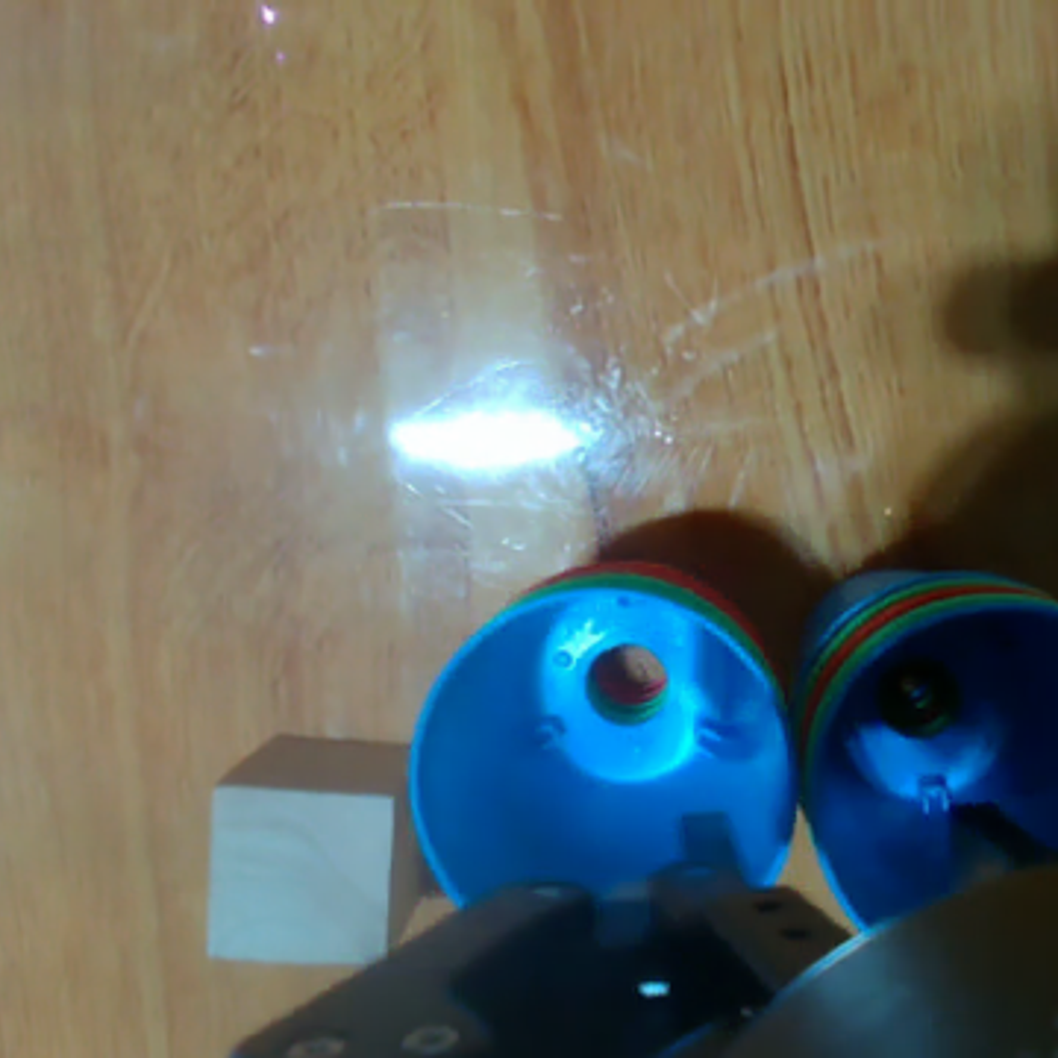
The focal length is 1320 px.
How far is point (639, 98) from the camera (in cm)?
37.9
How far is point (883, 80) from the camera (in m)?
0.376
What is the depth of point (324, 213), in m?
0.387
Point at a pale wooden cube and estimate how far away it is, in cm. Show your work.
Location: (315, 856)
Edges: (317, 742), (317, 962)
Size in the image = 962 - 742 = 220 px
Actual size ≈ 6.2 cm
Depth = focal length × actual size / size in the image = 1320 × 6.2 / 220 = 37.2 cm
